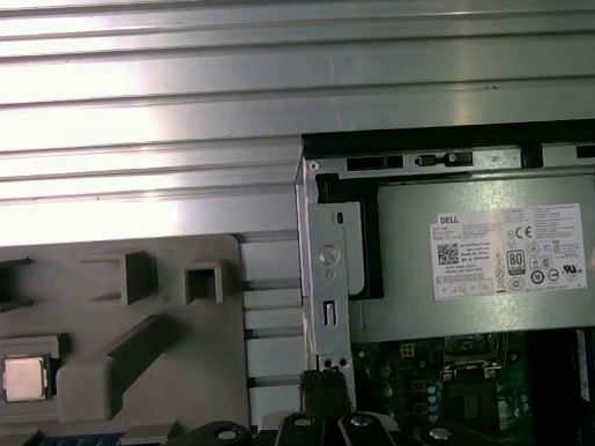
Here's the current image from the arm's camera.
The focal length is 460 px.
closer one (the cpu near (x=25, y=378), the spot at (x=550, y=188)) = the spot at (x=550, y=188)
depth reading for the spot at (x=551, y=0) = 39.1 cm
the cpu near (x=25, y=378) → the spot at (x=140, y=186) length = 17.3 cm
